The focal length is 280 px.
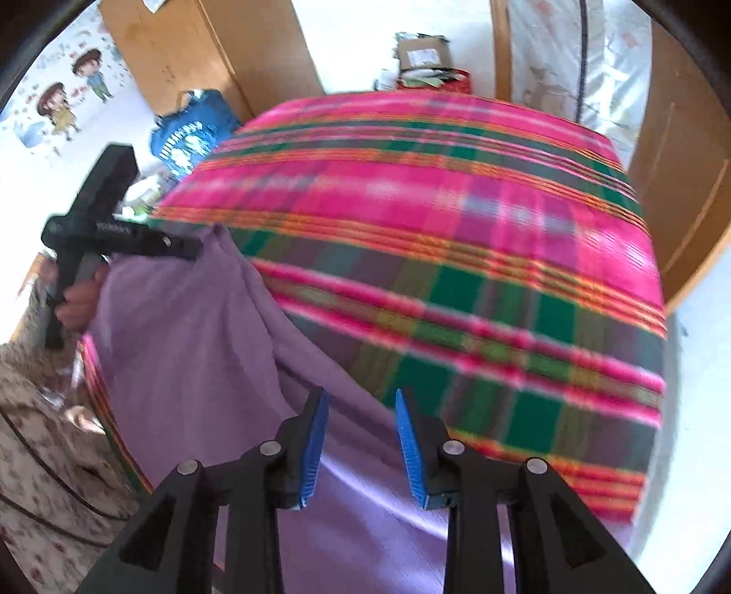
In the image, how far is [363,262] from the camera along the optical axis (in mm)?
255

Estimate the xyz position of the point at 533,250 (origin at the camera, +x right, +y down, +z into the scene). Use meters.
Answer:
(0.164, -0.067, 0.226)

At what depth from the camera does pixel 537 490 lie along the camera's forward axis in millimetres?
63

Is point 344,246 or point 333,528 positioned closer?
point 333,528

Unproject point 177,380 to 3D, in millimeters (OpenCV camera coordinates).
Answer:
(-173, 57, 214)

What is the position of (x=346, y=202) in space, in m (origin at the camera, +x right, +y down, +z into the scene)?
(-0.019, -0.136, 0.304)

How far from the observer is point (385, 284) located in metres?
0.239

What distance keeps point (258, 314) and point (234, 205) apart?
23.6 cm

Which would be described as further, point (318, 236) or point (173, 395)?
point (318, 236)

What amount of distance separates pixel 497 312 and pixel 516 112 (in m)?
0.474

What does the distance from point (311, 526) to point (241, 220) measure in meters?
0.355

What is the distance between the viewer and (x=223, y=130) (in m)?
0.767

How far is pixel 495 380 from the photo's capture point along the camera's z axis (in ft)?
0.599

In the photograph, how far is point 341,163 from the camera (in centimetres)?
35.3

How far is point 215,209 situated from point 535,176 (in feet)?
1.531

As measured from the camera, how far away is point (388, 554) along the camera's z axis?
128 millimetres

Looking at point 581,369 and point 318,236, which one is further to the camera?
point 318,236

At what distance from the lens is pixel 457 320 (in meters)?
0.210

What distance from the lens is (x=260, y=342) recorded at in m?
0.219

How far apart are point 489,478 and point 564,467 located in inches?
5.23

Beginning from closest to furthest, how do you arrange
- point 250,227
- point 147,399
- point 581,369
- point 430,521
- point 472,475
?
point 472,475
point 430,521
point 581,369
point 147,399
point 250,227

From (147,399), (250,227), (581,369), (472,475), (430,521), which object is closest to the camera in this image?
(472,475)

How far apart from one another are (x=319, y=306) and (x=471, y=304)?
12.9cm
